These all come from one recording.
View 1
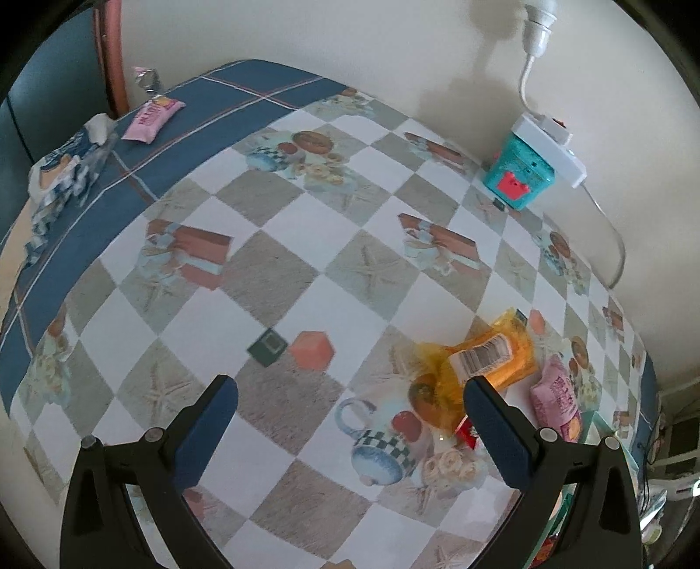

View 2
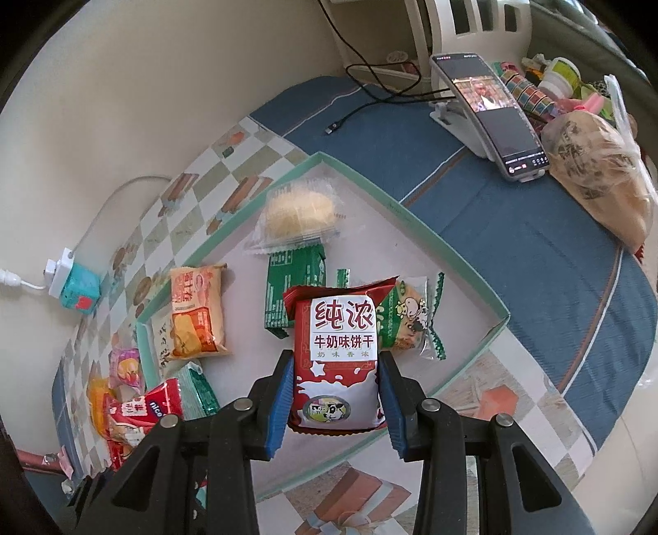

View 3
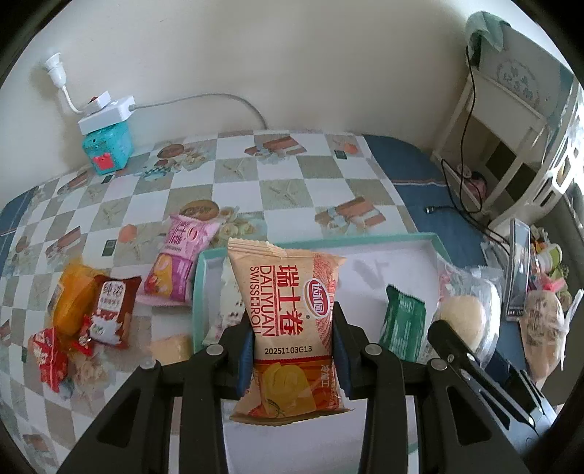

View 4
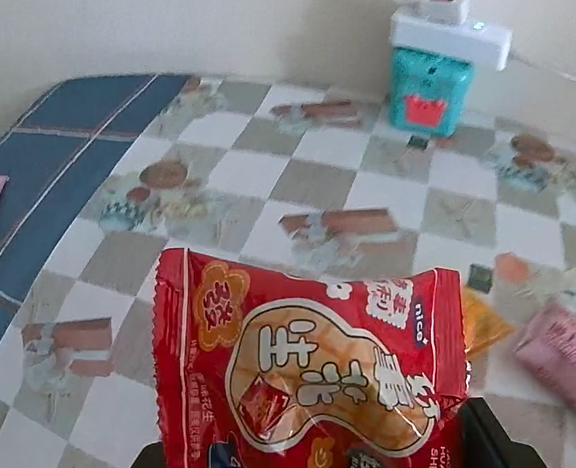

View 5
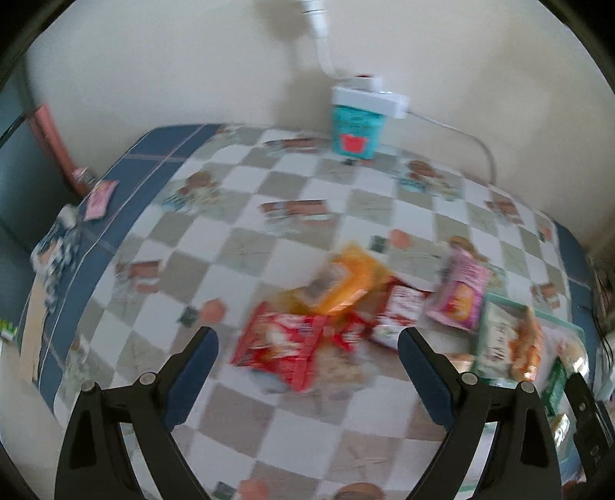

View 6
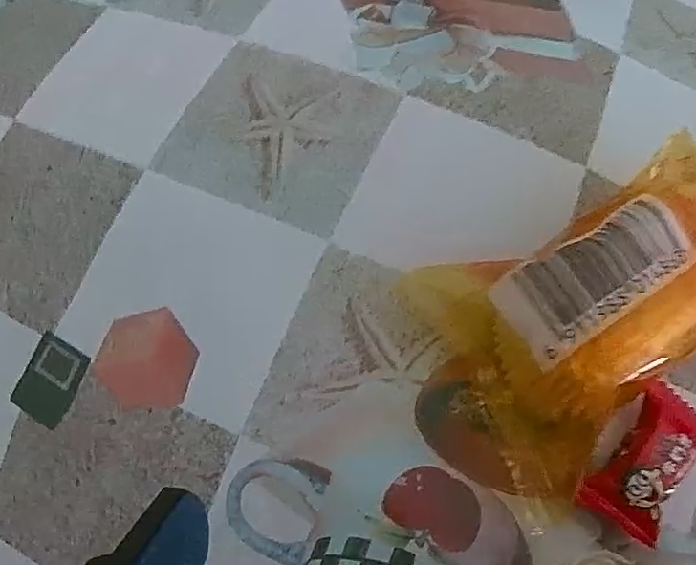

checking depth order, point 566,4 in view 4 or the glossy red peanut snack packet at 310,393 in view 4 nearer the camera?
glossy red peanut snack packet at 310,393 in view 4
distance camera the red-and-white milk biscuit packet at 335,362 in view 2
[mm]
106
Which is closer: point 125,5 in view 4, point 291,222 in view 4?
point 291,222 in view 4
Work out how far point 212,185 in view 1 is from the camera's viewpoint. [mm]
227
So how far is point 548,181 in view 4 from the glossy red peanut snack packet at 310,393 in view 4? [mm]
406
